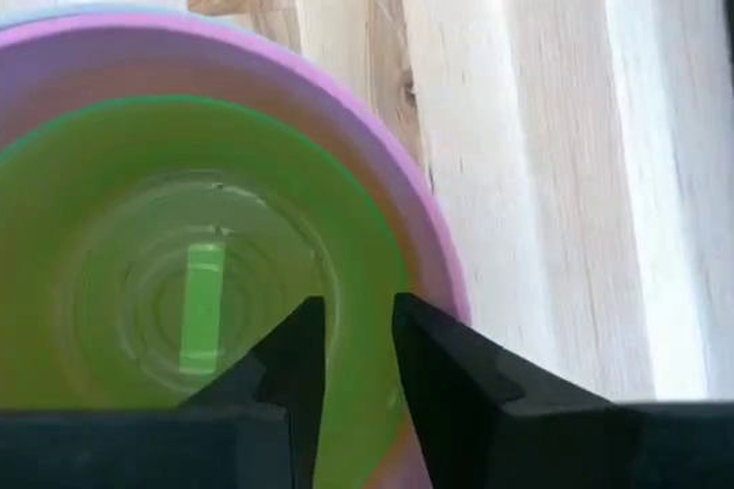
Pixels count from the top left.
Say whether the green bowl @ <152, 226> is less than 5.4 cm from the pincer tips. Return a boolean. False
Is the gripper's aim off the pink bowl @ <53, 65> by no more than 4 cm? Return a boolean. False
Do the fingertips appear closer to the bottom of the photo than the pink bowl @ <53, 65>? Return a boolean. True
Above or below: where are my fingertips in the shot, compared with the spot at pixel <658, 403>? Above
